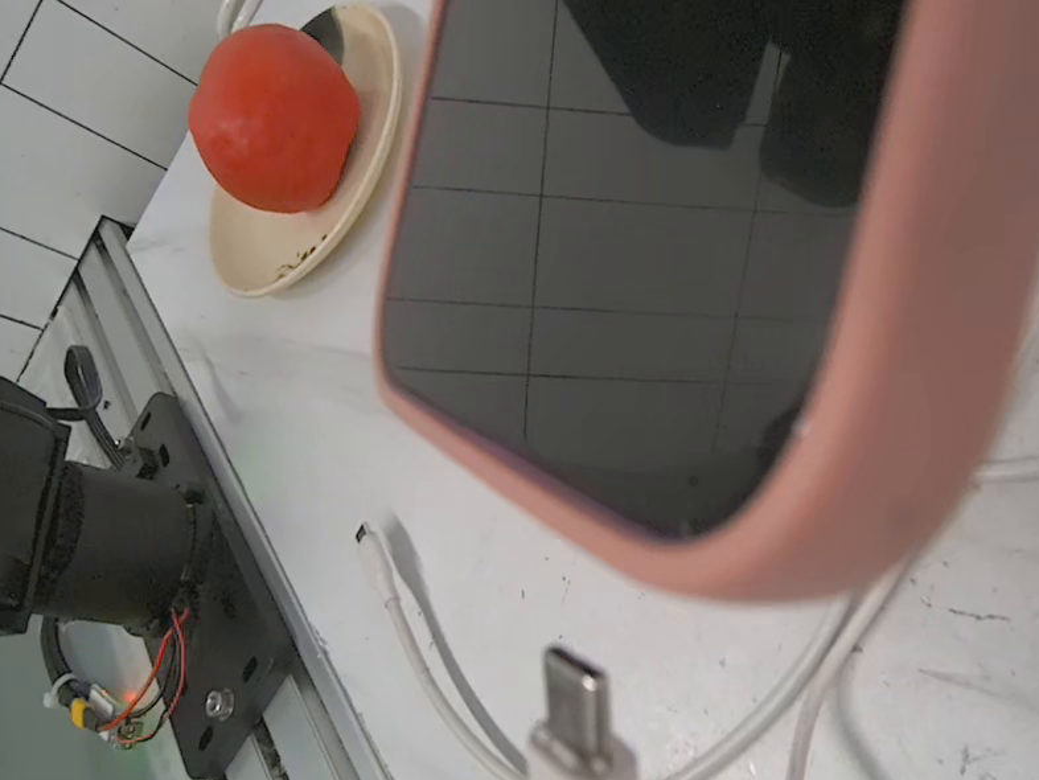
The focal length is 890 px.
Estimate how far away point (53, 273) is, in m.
0.631
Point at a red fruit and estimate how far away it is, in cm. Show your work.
Pixel: (275, 107)
Endpoints: (196, 92), (350, 144)
Span in the image = √((350 - 196)² + (144 - 92)²) = 163 px
Real span ≈ 7.0 cm
Depth = focal length × real span / span in the image = 890 × 7.0 / 163 = 38.2 cm
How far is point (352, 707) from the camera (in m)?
0.336
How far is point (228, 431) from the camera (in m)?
0.444
